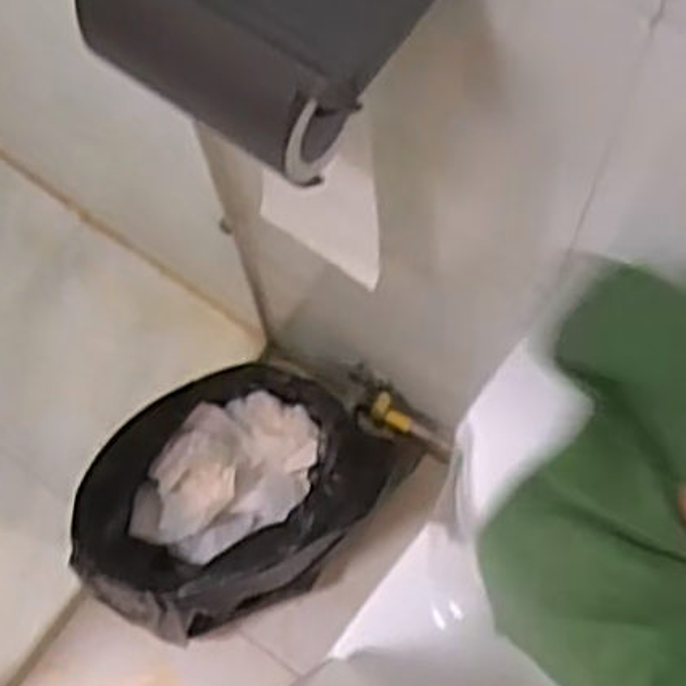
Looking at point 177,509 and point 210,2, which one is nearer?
point 210,2

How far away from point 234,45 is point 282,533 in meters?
0.524

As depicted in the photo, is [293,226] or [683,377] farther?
[293,226]

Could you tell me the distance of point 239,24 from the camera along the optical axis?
1.405 feet

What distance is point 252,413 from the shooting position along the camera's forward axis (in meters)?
0.947

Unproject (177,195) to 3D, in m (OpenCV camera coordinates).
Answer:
(-0.151, -0.133, 1.005)

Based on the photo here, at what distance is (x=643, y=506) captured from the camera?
1.480 feet

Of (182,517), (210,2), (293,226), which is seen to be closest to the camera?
(210,2)

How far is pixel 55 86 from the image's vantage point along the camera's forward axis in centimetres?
95.8

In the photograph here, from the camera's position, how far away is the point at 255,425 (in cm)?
94.6

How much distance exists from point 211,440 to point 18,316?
26.4 cm

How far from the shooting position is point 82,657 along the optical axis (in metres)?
1.008

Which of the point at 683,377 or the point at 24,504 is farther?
the point at 24,504

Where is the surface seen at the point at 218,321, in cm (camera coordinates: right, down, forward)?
(-12.2, -2.0, 106.4)

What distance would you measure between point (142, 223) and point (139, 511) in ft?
0.909

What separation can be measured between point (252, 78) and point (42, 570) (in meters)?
0.697

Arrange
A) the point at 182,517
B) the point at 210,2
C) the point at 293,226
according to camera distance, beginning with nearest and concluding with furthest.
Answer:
the point at 210,2 → the point at 293,226 → the point at 182,517

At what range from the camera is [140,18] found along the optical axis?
457mm

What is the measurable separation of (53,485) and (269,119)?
668 millimetres

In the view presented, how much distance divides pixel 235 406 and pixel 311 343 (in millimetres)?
163

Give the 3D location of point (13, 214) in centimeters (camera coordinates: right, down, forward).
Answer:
(-33.2, -12.7, 110.7)

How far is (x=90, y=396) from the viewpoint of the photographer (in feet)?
3.228

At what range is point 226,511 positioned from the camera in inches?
37.06
